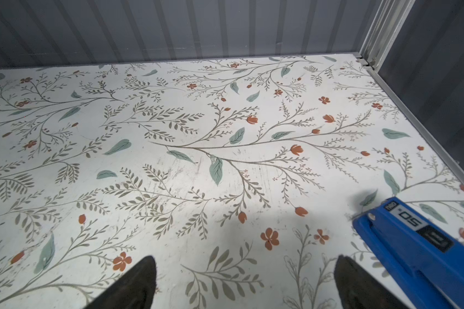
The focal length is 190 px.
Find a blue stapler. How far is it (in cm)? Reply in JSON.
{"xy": [453, 287], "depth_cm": 11.4}
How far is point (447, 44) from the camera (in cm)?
26.4
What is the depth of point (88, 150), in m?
0.23
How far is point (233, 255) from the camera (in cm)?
15.8
